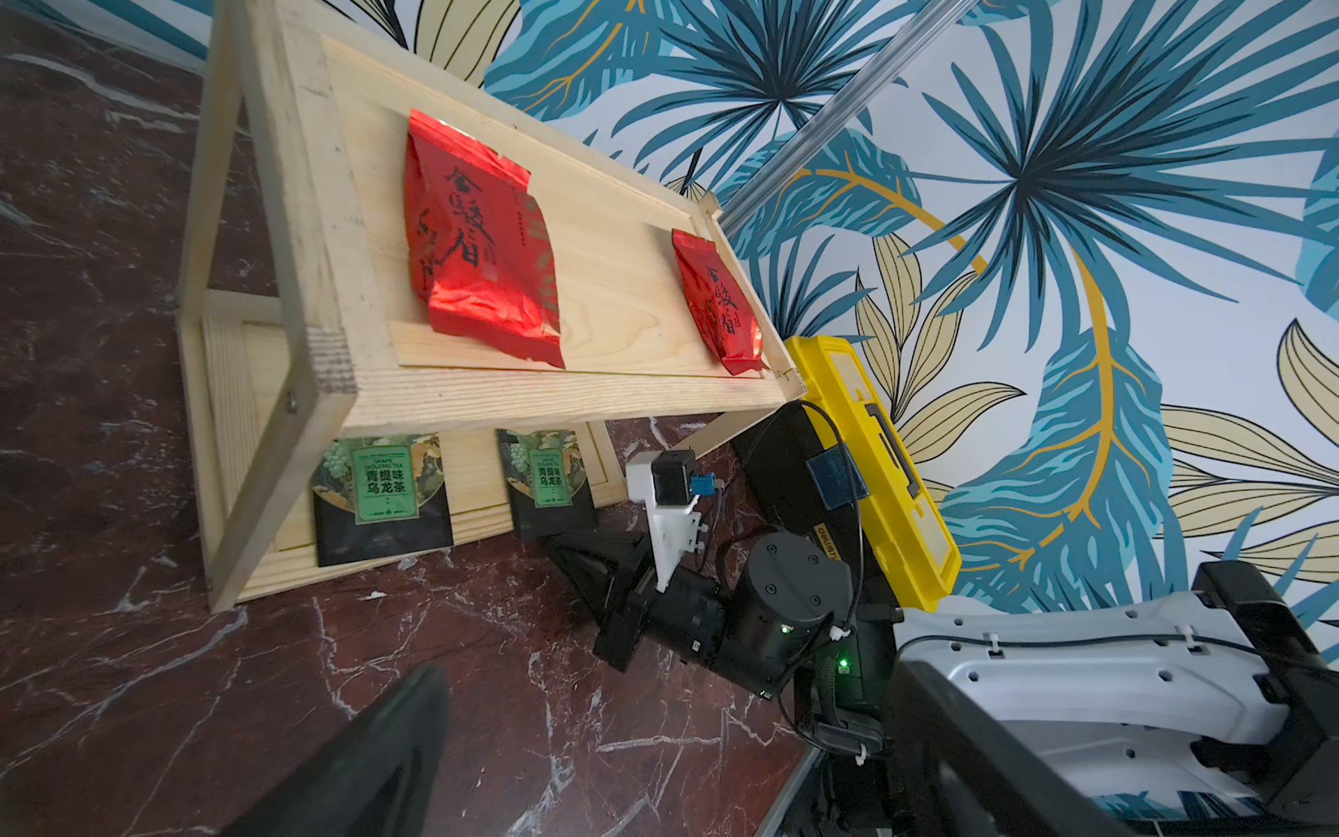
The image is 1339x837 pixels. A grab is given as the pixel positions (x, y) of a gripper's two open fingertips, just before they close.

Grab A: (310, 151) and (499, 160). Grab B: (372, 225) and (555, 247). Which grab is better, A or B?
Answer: B

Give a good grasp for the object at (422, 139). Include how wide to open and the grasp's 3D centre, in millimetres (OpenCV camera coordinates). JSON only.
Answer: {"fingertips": [[373, 195], [563, 270]], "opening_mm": 83, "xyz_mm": [-79, -72, 200]}

